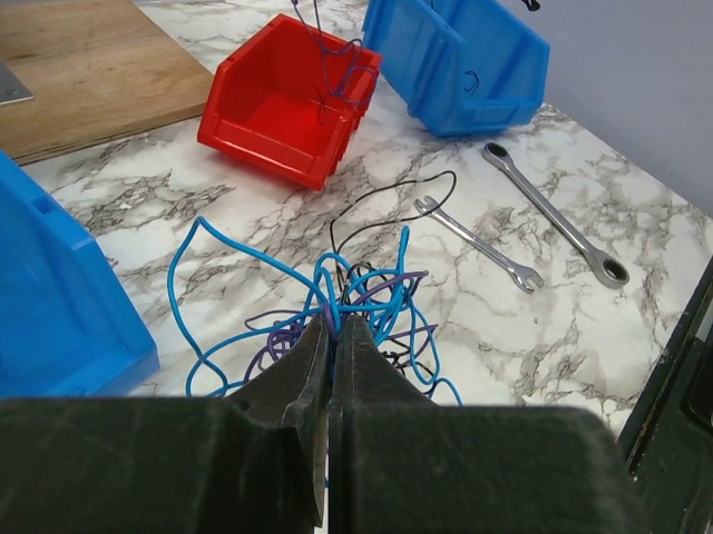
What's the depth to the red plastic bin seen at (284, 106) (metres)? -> about 0.486 m
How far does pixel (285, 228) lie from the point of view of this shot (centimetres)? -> about 38.4 cm
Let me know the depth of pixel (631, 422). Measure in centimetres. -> about 36.1 cm
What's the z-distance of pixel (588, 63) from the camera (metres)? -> about 0.661 m
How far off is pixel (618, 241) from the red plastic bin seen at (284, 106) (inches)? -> about 16.6 in
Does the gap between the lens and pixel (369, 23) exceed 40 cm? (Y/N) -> Y
